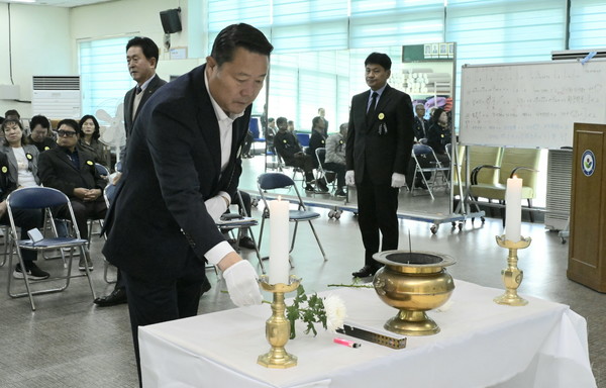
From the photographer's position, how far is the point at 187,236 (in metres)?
1.88

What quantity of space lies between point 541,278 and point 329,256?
1795mm

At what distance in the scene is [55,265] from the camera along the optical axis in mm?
6234

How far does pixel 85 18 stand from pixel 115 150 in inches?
257

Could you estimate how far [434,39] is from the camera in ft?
31.6

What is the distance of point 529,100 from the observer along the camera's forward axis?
7523 millimetres

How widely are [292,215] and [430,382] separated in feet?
14.3

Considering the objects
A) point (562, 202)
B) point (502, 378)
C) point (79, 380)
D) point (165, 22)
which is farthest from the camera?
point (165, 22)

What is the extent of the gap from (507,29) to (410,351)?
311 inches

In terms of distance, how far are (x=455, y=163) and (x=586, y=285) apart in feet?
9.88

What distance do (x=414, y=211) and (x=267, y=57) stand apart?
6768 millimetres

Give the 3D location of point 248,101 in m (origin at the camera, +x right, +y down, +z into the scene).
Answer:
(-0.14, -0.23, 1.88)

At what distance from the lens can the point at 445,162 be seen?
8.30m

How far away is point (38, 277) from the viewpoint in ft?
18.4

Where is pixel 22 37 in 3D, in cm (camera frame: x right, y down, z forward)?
(-552, -307, 1468)

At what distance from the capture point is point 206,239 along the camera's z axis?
5.83 feet

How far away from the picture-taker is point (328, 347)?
5.57 ft

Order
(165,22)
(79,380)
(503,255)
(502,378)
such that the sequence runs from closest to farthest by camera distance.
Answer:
(502,378) < (79,380) < (503,255) < (165,22)

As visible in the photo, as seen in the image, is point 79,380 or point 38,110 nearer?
point 79,380

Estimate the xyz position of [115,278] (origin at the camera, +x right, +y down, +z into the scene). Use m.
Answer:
(-1.43, 0.64, 5.67)

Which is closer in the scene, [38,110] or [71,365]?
[71,365]

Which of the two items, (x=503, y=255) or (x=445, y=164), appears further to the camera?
(x=445, y=164)

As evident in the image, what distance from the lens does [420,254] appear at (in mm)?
1896
